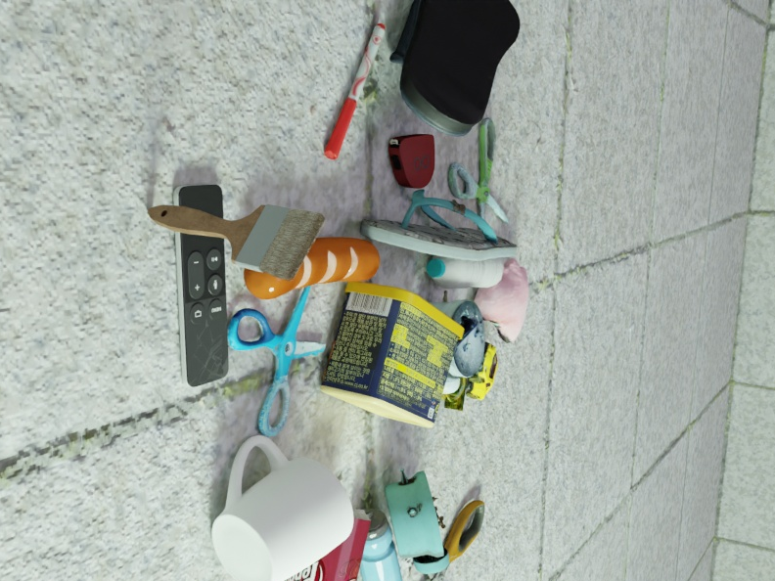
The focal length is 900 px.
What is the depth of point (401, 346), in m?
0.811
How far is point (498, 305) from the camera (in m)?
1.058
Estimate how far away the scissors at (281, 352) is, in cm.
74.2
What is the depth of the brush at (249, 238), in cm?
57.0
